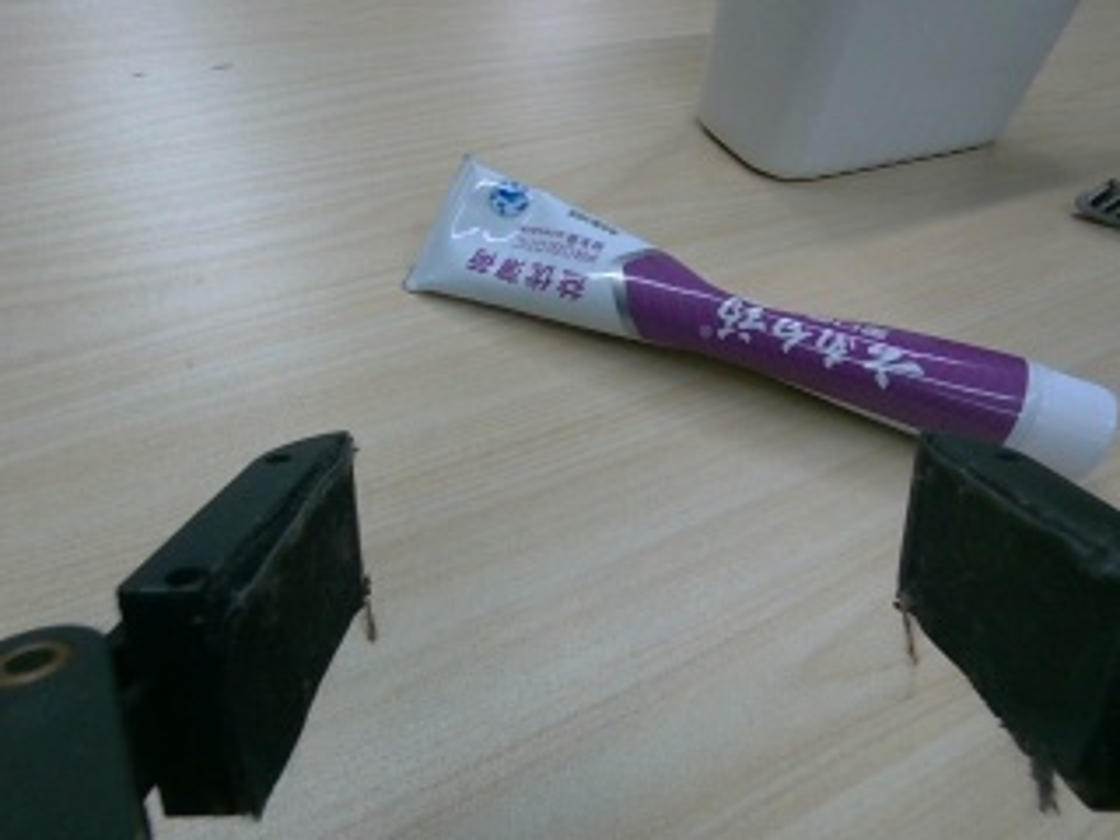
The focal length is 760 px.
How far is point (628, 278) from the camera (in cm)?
21.2
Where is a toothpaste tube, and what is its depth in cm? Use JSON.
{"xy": [526, 253], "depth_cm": 22.0}
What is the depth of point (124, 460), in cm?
18.1
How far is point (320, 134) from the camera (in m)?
0.299
